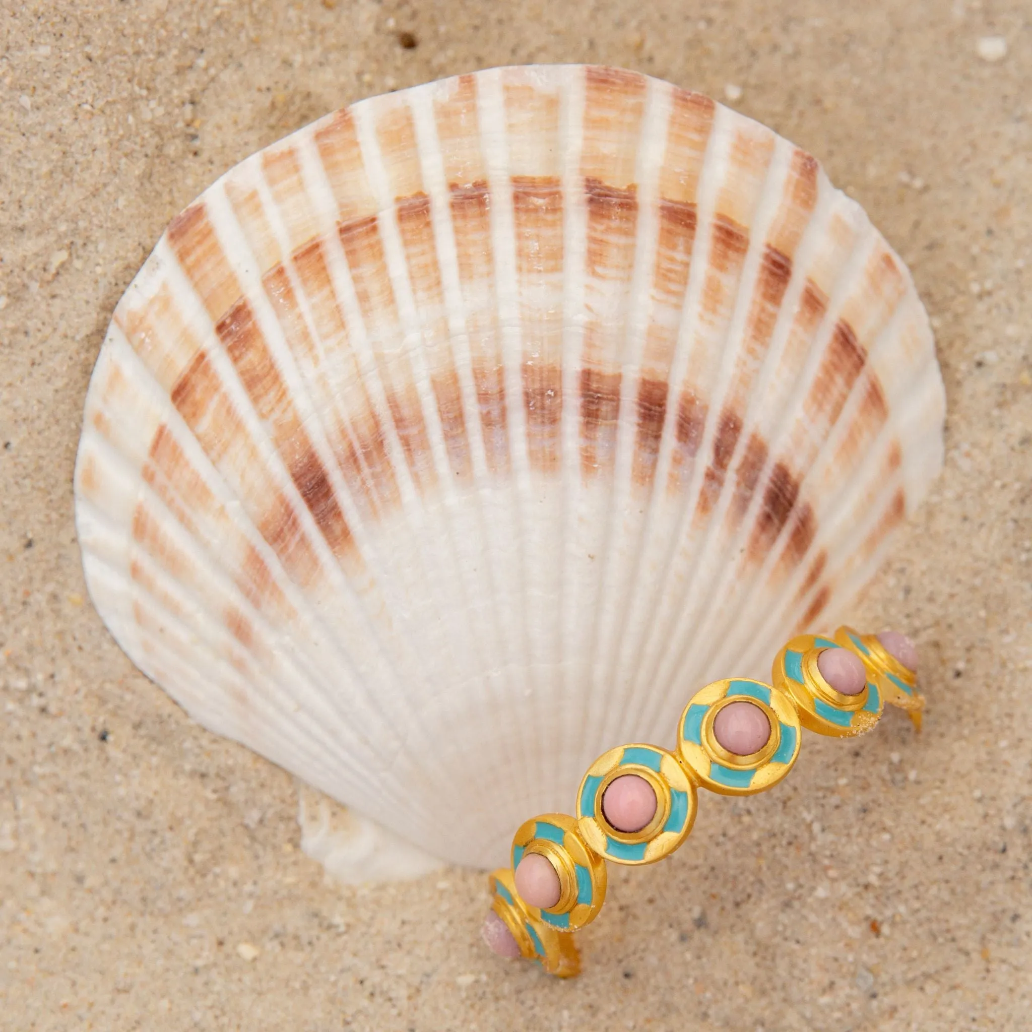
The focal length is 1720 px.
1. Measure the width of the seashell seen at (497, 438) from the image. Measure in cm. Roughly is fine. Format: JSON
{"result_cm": 4}
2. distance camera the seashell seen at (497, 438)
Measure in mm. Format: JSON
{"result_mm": 82}
